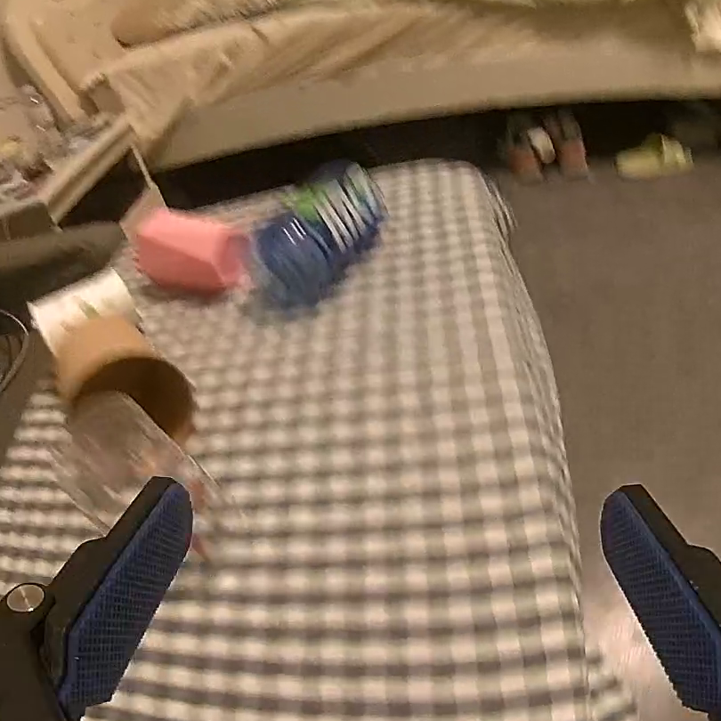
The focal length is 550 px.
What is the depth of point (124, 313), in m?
0.409
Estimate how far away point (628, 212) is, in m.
1.318
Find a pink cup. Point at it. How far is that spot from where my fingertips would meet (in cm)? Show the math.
Where the fingertips would meet: pixel (402, 485), depth ≈ 12.9 cm
Pink cup: pixel (183, 252), depth ≈ 43.3 cm
Ahead = object depth - fingertip depth = 43.3 - 12.9 = 30.4 cm
Right of the fingertips ≈ -18.1 cm
Down from the fingertips ≈ -10.5 cm
Straight-line distance = √(ahead² + right² + down²) = √(30.4² + (-18.1)² + (-10.5)²) = 36.9 cm
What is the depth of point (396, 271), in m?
0.428
